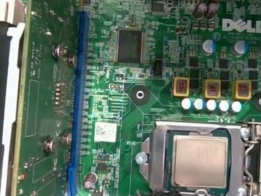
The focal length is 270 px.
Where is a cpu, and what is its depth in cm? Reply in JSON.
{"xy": [199, 162], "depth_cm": 15.8}
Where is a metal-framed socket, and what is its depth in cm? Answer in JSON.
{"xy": [251, 166], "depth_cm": 16.2}
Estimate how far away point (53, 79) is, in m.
0.119
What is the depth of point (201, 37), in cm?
16.7
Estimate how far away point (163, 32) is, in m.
0.167
